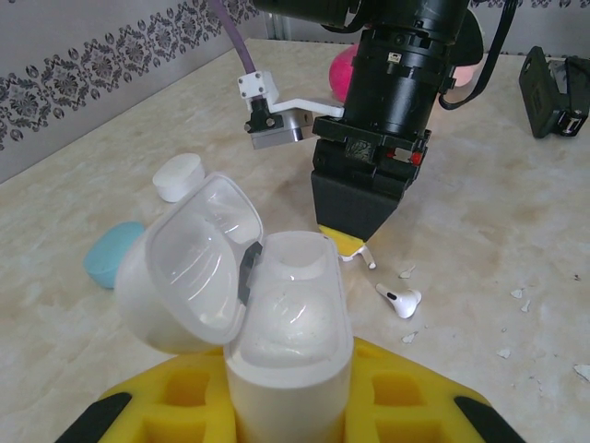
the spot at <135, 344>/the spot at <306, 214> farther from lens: The spot at <306, 214>
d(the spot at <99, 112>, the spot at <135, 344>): 40.9 cm
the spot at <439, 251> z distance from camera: 27.8 cm
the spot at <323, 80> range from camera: 53.8 cm
